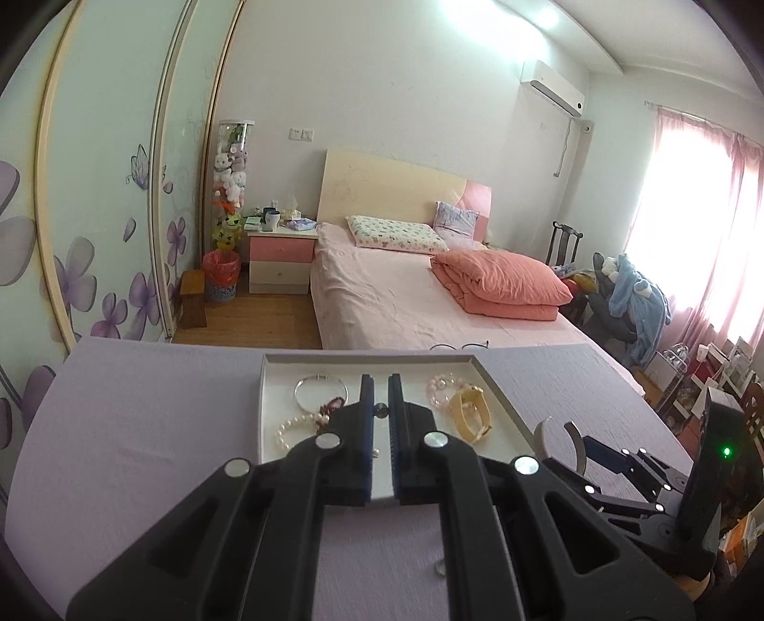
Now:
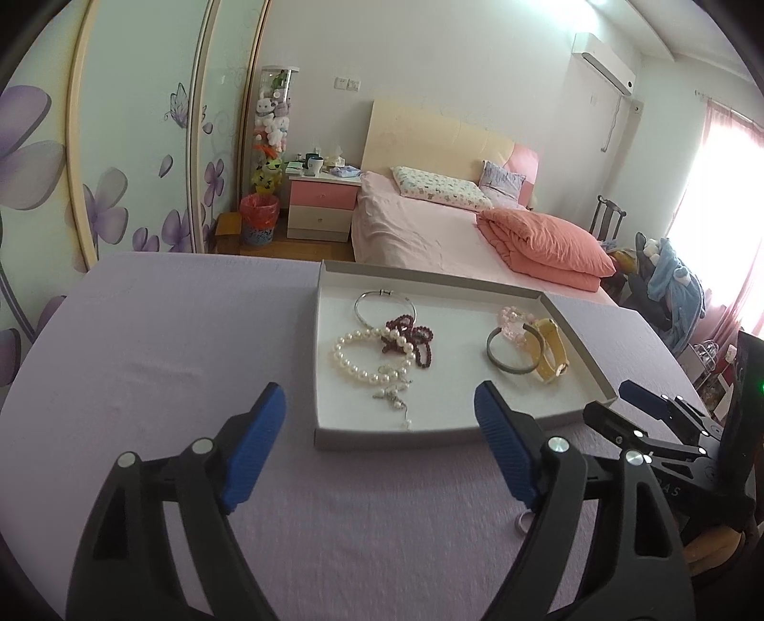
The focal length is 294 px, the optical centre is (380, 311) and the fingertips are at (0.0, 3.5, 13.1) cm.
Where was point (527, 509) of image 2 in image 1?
[446, 556]
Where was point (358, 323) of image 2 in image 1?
[296, 408]
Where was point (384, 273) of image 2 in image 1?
[319, 360]
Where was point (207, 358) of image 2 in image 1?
[179, 444]
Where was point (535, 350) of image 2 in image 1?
[458, 416]
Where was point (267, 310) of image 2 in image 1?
[221, 400]
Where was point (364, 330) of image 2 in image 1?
[301, 416]
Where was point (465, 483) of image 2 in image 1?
[388, 538]
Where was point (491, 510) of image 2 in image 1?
[412, 558]
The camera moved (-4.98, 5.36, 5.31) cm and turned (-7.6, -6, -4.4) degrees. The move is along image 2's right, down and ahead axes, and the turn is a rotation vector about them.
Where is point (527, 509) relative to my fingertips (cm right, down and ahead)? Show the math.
In image 1: (446, 556)
Lens distortion: too large to triangulate
Depth: about 17.5 cm
Right of the camera: about 11.9 cm
Down from the camera: about 15.9 cm
Offset = (right, down, depth) - fingertips = (11.9, 15.9, 17.5) - (0.0, 3.5, 13.1) = (11.9, 12.4, 4.4) cm
Between the fingers? no
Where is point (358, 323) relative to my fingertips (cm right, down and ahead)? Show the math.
In image 1: (296, 408)
Lens distortion: too large to triangulate
Depth: about 30.7 cm
Right of the camera = (x - centre x) * depth / focal length = (358 - 380) * 30.7 / 294 = -2.3 cm
Down from the camera = (y - centre y) * depth / focal length = (323 - 311) * 30.7 / 294 = 1.3 cm
Offset = (right, down, depth) - fingertips = (-2.3, 1.3, 30.7) - (0.0, 3.5, 13.1) = (-2.3, -2.2, 17.6) cm
Between the fingers? no
